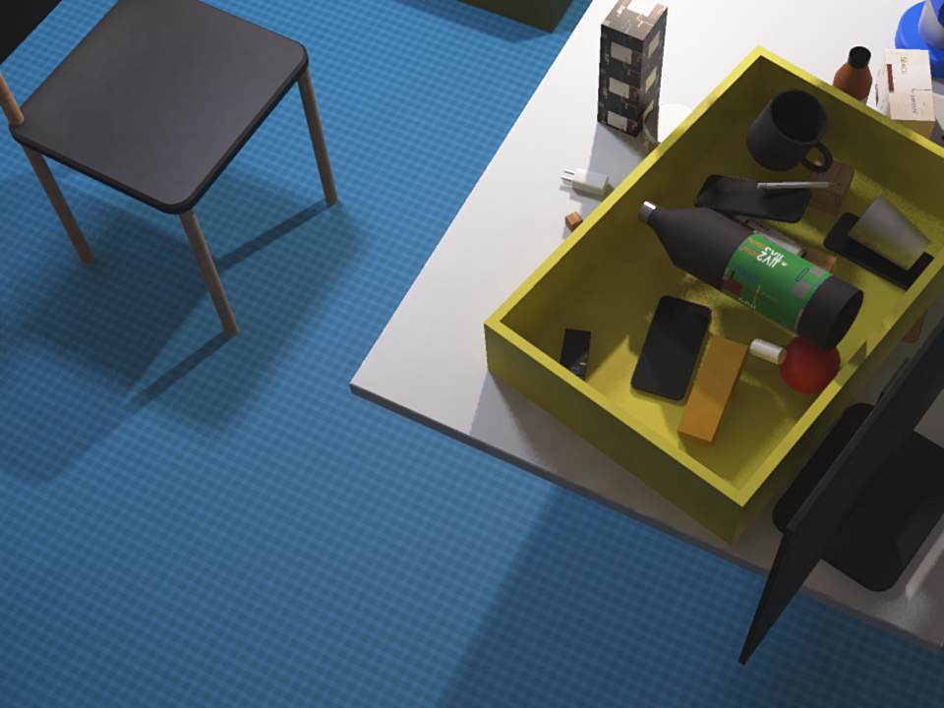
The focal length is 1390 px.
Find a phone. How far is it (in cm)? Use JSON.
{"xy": [752, 199], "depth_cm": 191.1}
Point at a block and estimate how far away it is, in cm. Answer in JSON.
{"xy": [713, 391], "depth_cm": 178.7}
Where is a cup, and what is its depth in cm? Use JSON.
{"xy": [890, 233], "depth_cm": 186.9}
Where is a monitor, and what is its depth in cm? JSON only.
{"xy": [884, 509], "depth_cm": 173.5}
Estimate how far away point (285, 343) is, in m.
2.86
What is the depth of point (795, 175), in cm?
201.0
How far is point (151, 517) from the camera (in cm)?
267.4
